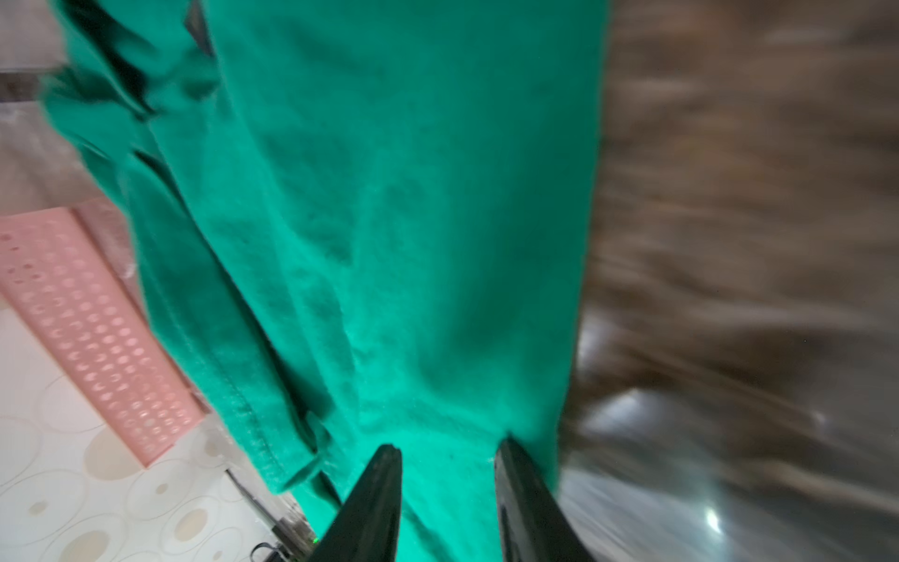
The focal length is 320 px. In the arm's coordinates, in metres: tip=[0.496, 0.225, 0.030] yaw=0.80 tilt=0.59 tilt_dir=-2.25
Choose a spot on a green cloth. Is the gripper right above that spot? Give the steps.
Green cloth: pixel (348, 176)
Where the gripper would land: (471, 426)
Gap right in the picture ≈ -0.035 m
Gap up in the picture ≈ 0.072 m
Picture right, in the arm's axes = (cos(yaw), sin(yaw)) = (cos(0.80), sin(0.80)) = (0.697, 0.717)
Picture up, in the arm's axes = (-sin(yaw), cos(yaw)) = (-0.717, 0.697)
Move = gap right · picture right + gap up · picture up = -0.035 · (0.697, 0.717) + 0.072 · (-0.717, 0.697) = (-0.076, 0.025) m
Goal = tip + move = (0.496, 0.225) + (-0.076, 0.025) = (0.420, 0.250) m
Length of the move = √((-0.076)² + 0.025²) = 0.080 m
Lined up (within 0.02 m)? 0.080 ≥ 0.02, so no
